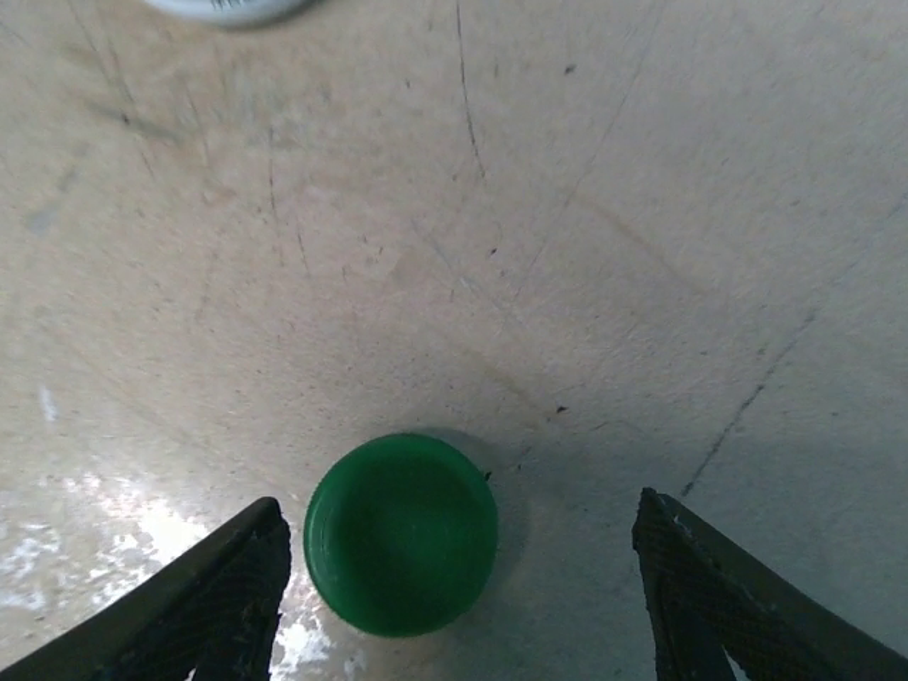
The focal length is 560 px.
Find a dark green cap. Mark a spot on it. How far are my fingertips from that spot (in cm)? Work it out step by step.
Where the fingertips would meet: pixel (462, 526), depth ≈ 9.6 cm
Dark green cap: pixel (402, 532), depth ≈ 11.1 cm
Forward = object depth − fingertip depth = 11.1 − 9.6 = 1.5 cm
Right of the fingertips ≈ -1.2 cm
Down from the fingertips ≈ 0.6 cm
Distance = √(forward² + right² + down²) = √(1.5² + (-1.2)² + 0.6²) = 2.0 cm
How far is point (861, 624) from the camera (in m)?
0.11
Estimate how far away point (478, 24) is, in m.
0.13
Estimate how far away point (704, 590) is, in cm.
7.1
